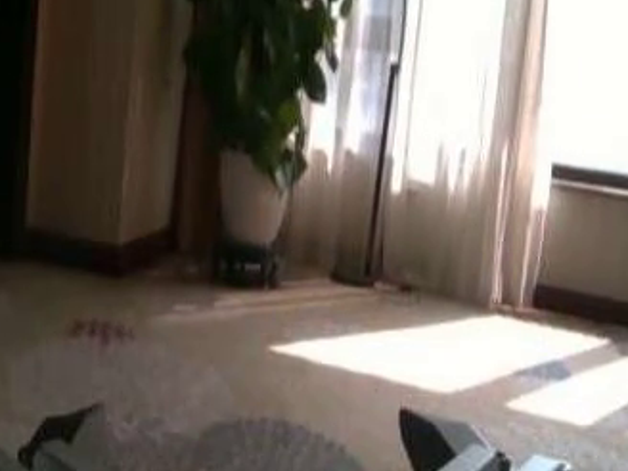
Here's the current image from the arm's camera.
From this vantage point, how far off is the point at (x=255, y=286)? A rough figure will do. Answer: About 262 centimetres from the camera.
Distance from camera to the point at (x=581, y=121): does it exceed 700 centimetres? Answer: No
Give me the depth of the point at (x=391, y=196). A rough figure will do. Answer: About 313 centimetres from the camera.
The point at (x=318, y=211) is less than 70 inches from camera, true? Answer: No
